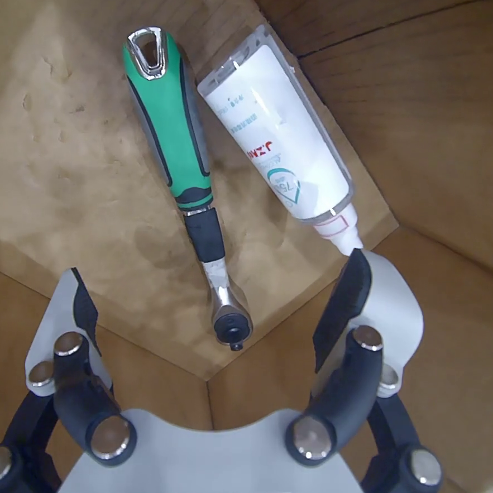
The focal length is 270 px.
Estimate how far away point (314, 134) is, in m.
0.129
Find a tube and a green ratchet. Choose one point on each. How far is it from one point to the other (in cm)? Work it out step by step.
Tube: at (276, 131), depth ≈ 12.6 cm
Green ratchet: at (171, 131), depth ≈ 13.1 cm
Difference across the image ≈ 5.1 cm
Depth difference = 13.1 - 12.6 = 0.5 cm
Total distance = √(difference across the image² + depth difference²) = √(5.1² + 0.5²) = 5.1 cm
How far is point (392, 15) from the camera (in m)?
0.076
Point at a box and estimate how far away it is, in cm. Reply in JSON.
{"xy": [460, 143], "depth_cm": 9.5}
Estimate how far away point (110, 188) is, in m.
0.162
